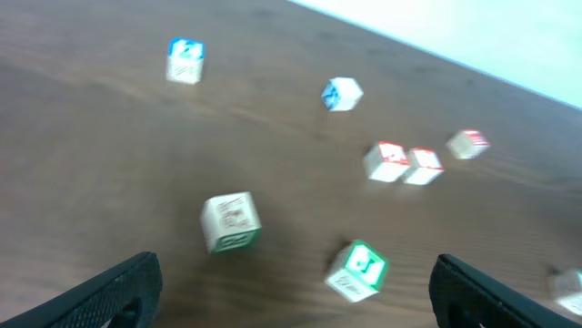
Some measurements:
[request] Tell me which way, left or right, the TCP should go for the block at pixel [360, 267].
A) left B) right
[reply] B)
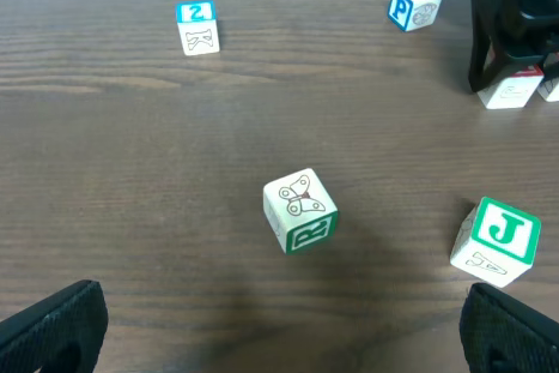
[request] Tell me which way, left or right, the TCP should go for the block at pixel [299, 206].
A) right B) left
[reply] A)
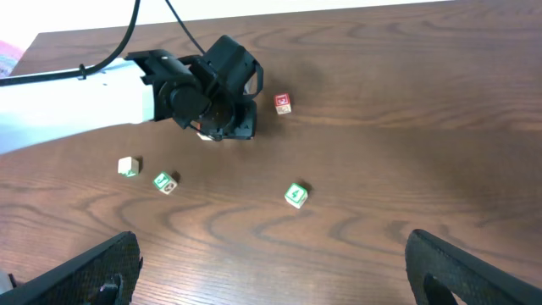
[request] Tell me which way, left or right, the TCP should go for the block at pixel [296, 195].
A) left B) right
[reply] B)
